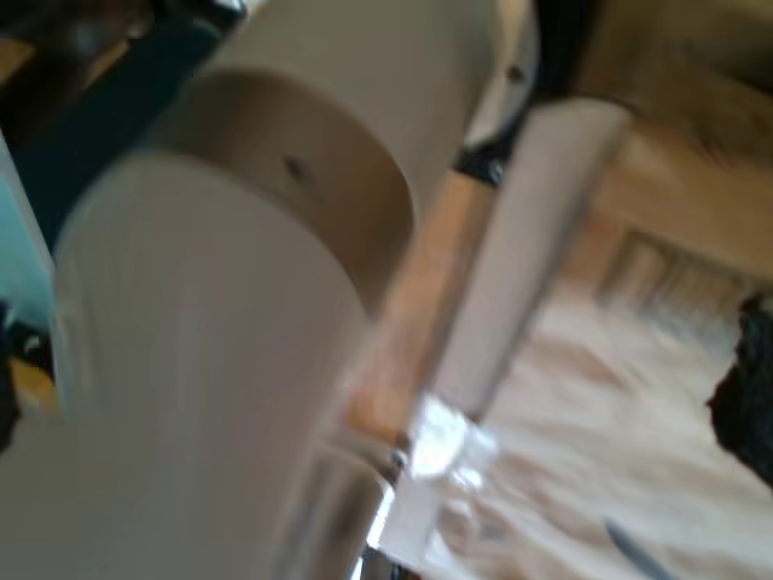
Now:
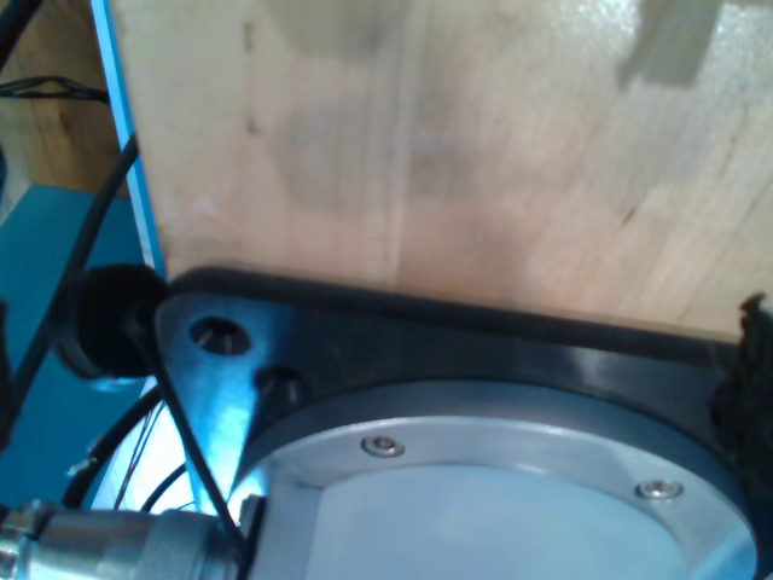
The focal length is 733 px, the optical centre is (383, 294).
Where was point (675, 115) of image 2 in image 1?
out of view
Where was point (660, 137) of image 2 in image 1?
out of view
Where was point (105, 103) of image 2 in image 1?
out of view
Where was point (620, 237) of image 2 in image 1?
out of view
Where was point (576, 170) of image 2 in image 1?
out of view
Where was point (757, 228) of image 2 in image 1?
out of view
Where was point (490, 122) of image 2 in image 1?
out of view
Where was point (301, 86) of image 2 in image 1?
out of view
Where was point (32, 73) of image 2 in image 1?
out of view
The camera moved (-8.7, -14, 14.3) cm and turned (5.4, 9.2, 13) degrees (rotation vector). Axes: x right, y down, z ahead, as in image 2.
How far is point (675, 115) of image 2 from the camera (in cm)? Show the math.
Same point in image 1: out of view, so can't triangulate
Estimated depth: about 9.5 cm
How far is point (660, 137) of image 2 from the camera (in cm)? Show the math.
Same point in image 1: out of view, so can't triangulate
Estimated depth: about 9.7 cm
